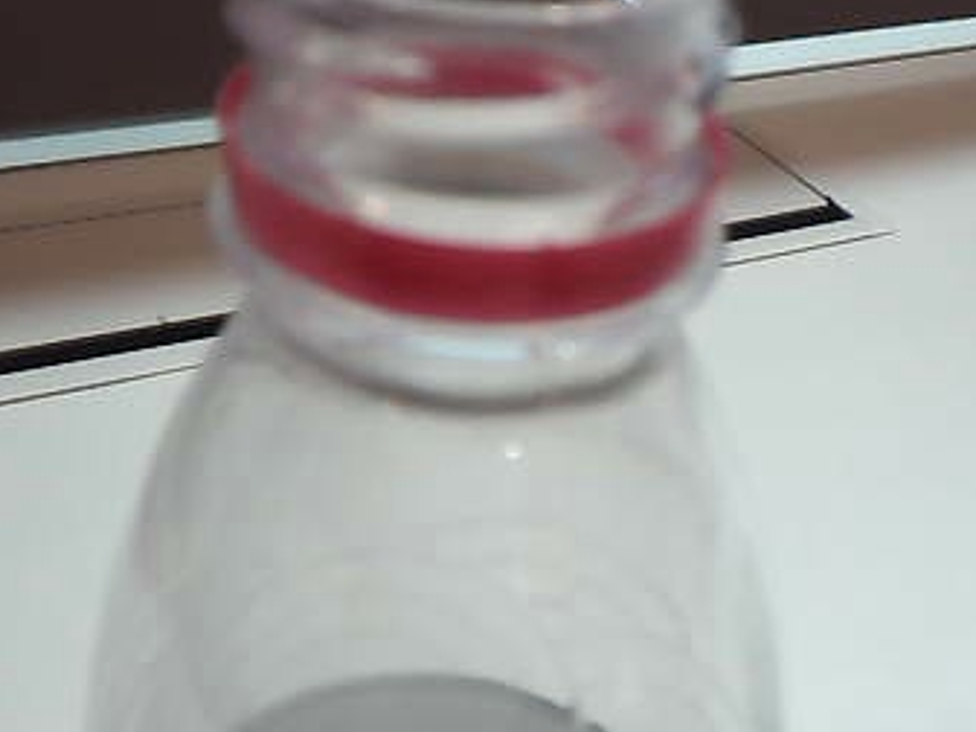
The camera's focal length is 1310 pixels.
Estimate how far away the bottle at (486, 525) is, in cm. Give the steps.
Physical size ~ 17.3 cm
Edges: (135, 525), (733, 525)
Size in the image = 733 - 135 = 598 px
Depth = focal length * physical size / size in the image = 1310 * 17.3 / 598 = 37.9 cm
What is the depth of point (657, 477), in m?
0.41
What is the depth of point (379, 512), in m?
0.38
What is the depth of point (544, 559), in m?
0.37
